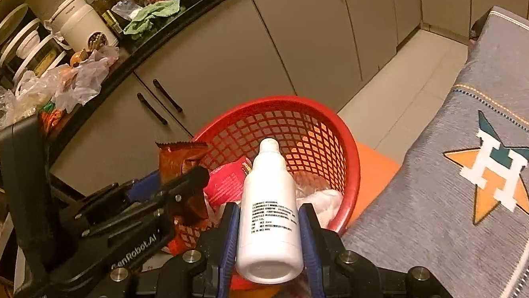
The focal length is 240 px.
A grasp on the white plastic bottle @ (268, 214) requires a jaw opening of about 3 centimetres.
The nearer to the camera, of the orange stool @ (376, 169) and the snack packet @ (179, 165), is the snack packet.
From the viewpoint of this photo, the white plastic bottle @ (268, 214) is 11 centimetres away.
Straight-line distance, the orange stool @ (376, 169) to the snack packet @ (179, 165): 30 centimetres.
